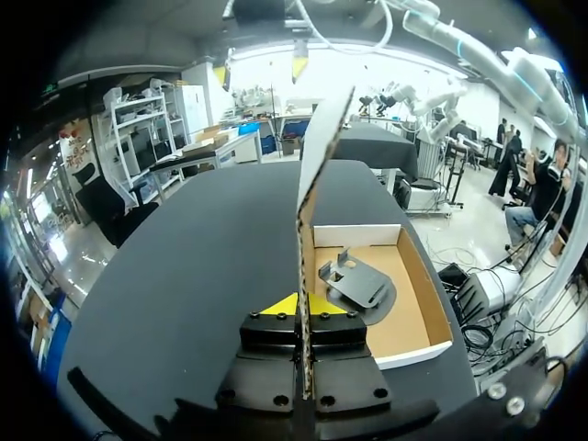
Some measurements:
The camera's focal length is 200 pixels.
The stand at (360, 284) has a depth from the camera of 0.23 m.
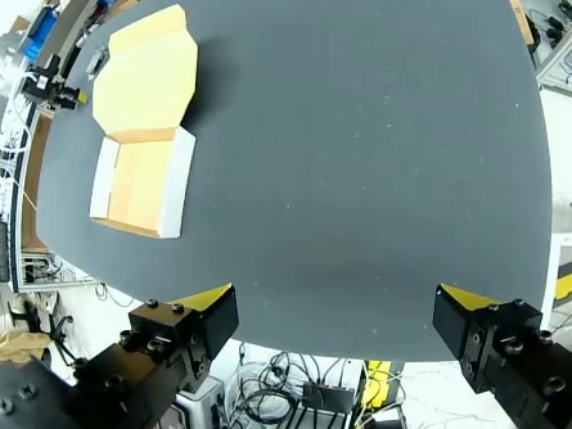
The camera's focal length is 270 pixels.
The box at (142, 138) has a depth from the camera of 0.39 m.
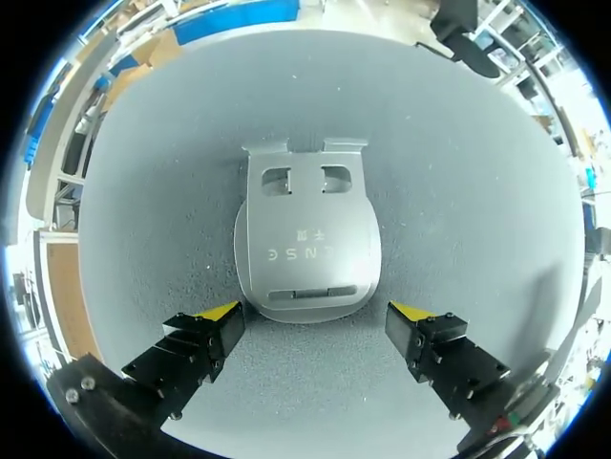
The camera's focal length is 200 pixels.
The silver metal phone stand at (308, 244) has a depth from the camera of 0.09 m.
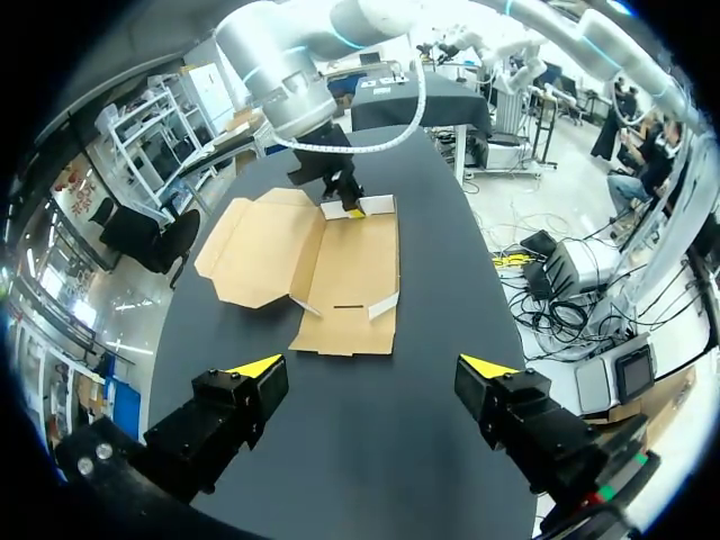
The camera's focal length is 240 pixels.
Point (205, 315) has a depth from the camera of 0.39 m.
